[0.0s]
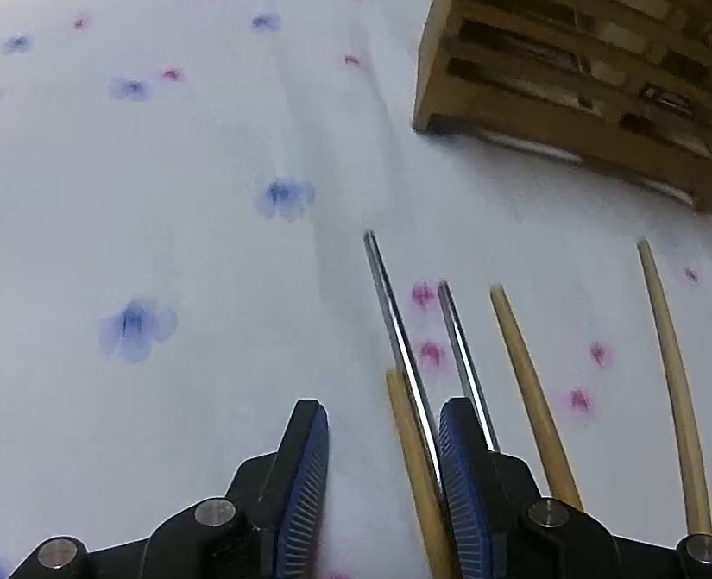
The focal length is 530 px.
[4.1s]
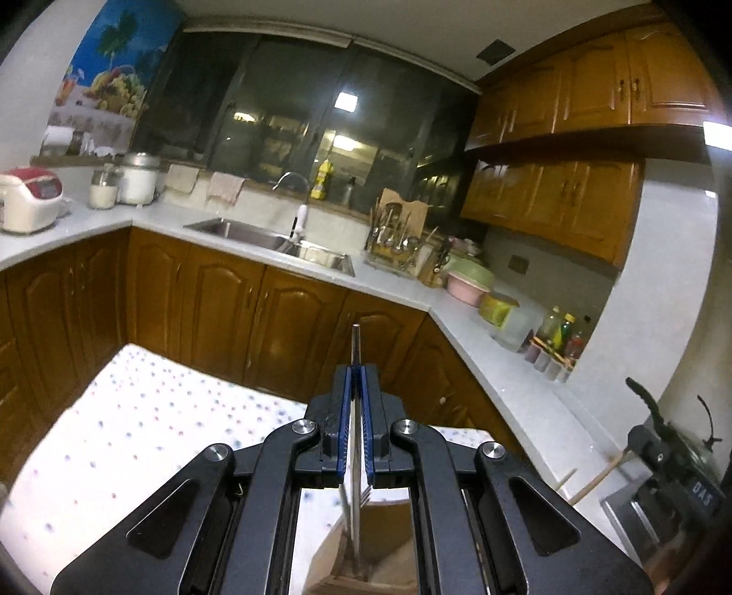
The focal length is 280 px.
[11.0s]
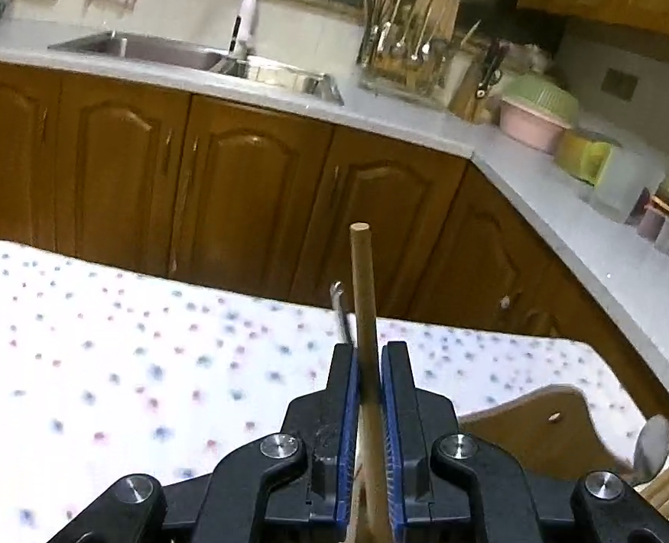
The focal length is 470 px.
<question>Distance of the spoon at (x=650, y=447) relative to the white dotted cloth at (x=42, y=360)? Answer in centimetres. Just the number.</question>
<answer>40.5</answer>
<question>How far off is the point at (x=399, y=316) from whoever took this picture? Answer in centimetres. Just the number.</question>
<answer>139.4</answer>
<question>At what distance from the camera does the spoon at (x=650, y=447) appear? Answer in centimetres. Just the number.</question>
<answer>18.0</answer>
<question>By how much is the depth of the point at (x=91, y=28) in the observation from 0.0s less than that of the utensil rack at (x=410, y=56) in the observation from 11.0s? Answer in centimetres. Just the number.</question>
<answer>112.0</answer>
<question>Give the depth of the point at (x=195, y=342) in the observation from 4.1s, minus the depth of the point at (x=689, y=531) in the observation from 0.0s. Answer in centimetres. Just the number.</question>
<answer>104.8</answer>
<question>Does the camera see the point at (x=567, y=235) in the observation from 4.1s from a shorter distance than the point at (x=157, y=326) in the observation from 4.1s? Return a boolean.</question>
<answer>True</answer>
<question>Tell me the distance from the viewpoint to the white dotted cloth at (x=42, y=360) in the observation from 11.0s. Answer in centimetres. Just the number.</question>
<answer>31.7</answer>
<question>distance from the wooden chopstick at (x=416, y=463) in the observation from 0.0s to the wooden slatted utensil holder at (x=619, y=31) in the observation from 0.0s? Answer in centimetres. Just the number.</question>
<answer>14.0</answer>
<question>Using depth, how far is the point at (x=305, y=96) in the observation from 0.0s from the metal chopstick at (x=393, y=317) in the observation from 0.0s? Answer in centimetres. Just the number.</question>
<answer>8.9</answer>
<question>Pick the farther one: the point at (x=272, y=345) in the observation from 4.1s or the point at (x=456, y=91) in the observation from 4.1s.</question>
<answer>point at (x=456, y=91) in the observation from 4.1s</answer>
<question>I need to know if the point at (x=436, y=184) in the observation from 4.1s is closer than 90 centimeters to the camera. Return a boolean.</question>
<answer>False</answer>
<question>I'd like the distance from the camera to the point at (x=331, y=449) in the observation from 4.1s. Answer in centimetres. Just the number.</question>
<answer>7.8</answer>
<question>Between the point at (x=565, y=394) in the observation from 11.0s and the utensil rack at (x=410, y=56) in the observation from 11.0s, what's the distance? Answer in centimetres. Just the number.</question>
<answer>133.7</answer>
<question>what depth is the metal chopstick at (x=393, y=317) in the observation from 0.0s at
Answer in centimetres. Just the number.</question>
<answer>14.6</answer>
